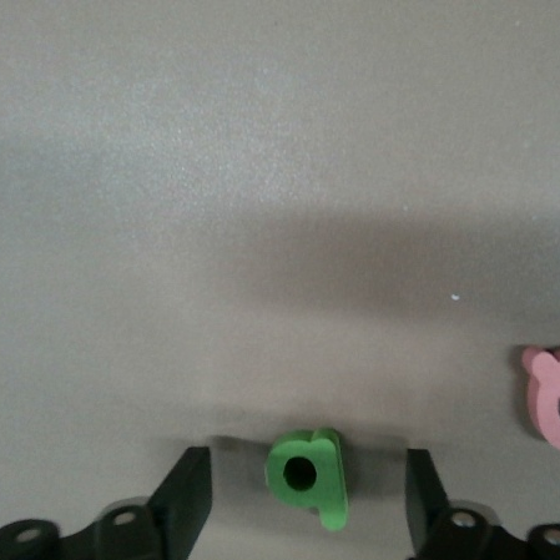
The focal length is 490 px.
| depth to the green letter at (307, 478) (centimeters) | 16 |
